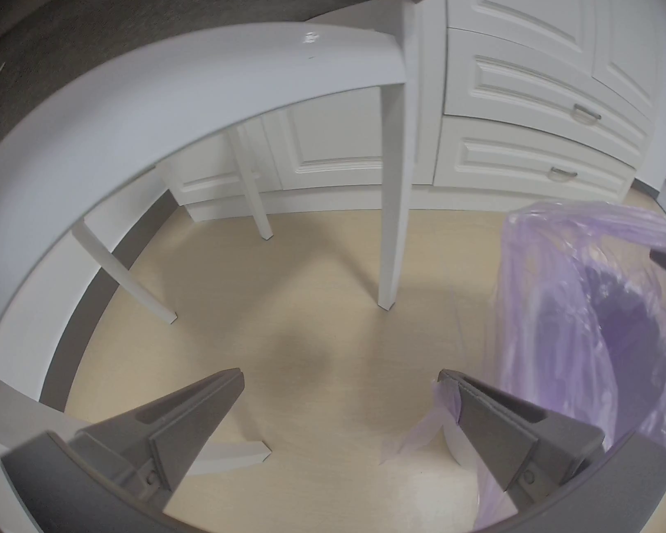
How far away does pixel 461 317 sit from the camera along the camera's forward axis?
1.171ft

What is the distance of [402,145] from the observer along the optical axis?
17.2cm

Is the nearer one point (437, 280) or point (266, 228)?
point (437, 280)

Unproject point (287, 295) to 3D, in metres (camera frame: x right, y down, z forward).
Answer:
(-0.096, 0.061, 0.446)

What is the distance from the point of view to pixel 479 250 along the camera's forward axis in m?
0.452

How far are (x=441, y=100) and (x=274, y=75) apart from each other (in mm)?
459

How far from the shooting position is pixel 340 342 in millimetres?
365

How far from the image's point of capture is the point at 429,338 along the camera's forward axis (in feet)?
1.126

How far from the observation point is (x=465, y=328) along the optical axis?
341mm

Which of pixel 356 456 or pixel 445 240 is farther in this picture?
pixel 445 240

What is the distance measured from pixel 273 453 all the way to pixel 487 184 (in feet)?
2.440

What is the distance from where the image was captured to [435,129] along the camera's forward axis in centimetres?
39.2

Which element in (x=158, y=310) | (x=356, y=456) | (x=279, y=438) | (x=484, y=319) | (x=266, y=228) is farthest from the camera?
(x=266, y=228)

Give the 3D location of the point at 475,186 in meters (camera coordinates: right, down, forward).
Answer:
(0.377, -0.213, 0.478)

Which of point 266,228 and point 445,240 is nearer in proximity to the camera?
point 445,240

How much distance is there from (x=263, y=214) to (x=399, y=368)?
1.527 ft

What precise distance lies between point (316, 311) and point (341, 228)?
0.250 m

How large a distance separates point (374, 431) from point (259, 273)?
1.331 feet

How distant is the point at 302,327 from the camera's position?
15.52 inches

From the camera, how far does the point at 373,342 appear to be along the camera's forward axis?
356 millimetres

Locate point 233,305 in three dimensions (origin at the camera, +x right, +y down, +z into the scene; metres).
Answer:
(-0.224, 0.086, 0.448)

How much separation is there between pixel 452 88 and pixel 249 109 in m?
0.479

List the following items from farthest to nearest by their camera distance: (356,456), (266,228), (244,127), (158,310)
(266,228)
(244,127)
(158,310)
(356,456)
